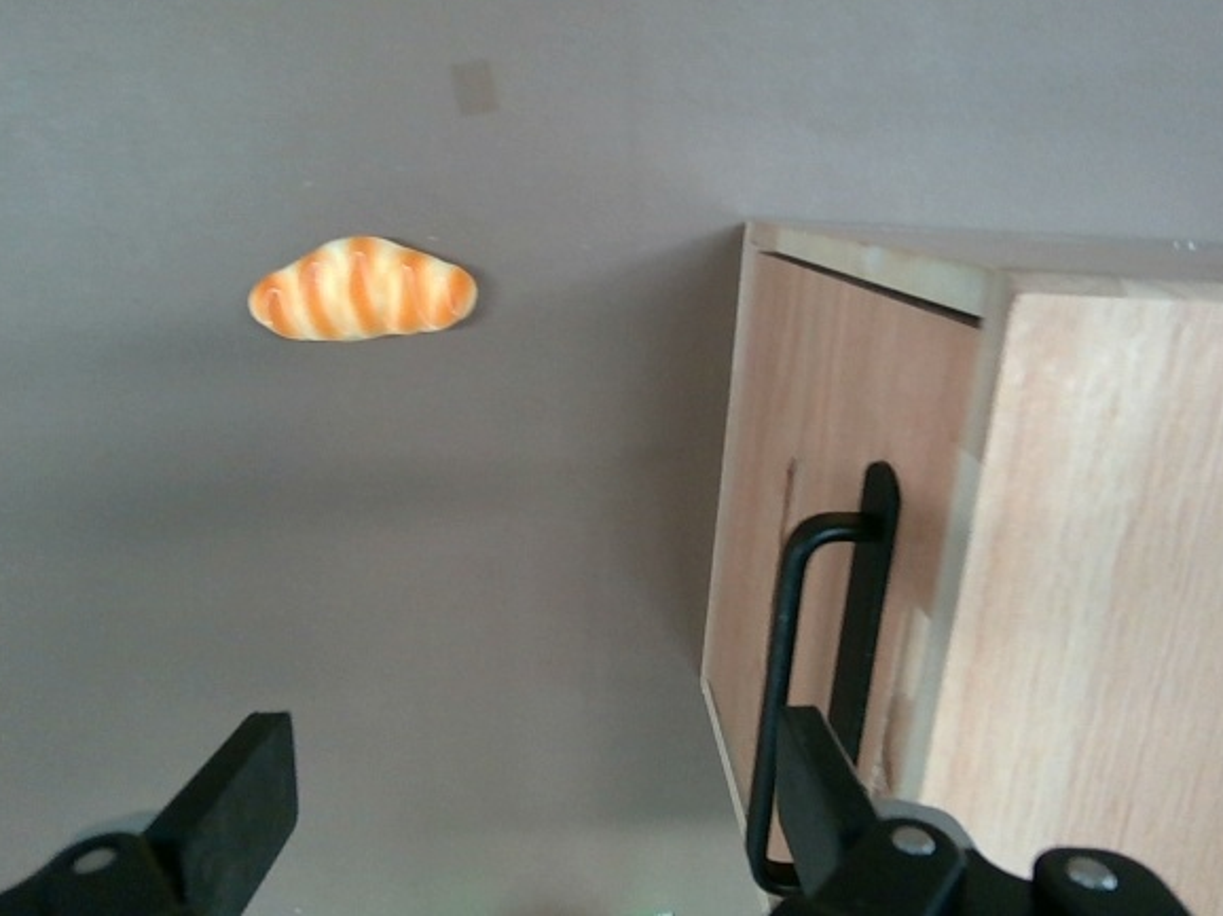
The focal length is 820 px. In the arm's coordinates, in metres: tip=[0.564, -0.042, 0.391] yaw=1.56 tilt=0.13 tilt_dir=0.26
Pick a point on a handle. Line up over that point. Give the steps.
Handle: pixel (870, 529)
Going straight down, the gripper lands at: (549, 330)
Error right in the picture ≈ 0.116 m
Error up in the picture ≈ -0.026 m
Picture right, in the arm's axes = (cos(yaw), sin(yaw)) = (cos(1.56), sin(1.56)) = (0.011, 1.000)
Picture up, in the arm's axes = (-sin(yaw), cos(yaw)) = (-1.000, 0.011)
Move = error right · picture right + error up · picture up = 0.116 · (0.011, 1.000) + (-0.026) · (-1.000, 0.011) = (0.027, 0.116) m
New position = tip + move = (0.564, -0.042) + (0.027, 0.116) = (0.591, 0.074) m
Distance to move = √(0.027² + 0.116²) = 0.119 m
Lined up already (within 0.02 m)? 0.119 ≥ 0.02, so no
